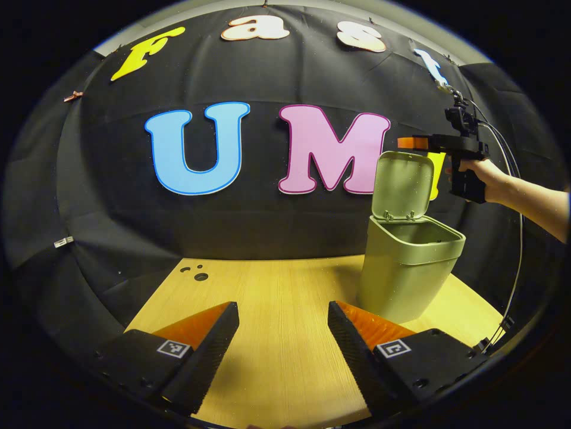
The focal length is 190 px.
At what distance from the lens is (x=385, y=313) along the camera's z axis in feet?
1.17

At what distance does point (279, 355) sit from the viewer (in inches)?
12.36

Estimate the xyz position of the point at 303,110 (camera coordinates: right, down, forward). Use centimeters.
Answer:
(5.1, -32.8, 45.6)

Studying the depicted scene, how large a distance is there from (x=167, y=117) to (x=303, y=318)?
739 millimetres

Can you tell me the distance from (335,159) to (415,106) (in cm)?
43.3

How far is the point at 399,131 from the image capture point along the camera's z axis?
50.4 centimetres

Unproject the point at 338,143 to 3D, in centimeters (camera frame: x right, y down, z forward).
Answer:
(15.7, -23.7, 50.8)

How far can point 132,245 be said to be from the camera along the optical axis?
0.54m

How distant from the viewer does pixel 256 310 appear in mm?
470

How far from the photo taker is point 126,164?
0.43 m

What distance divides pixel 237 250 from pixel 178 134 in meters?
0.50

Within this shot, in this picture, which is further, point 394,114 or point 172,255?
point 172,255

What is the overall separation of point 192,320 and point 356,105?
64.8 centimetres

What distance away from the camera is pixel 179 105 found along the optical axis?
392 mm

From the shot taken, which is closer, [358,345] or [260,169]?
[358,345]

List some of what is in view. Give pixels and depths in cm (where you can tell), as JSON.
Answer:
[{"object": "wooden table", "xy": [267, 310], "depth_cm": 47.3}, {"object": "cable", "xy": [520, 256]}, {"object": "green bin", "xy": [410, 269], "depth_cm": 30.3}]

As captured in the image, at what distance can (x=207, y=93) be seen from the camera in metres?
0.40

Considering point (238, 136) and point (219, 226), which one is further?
point (219, 226)
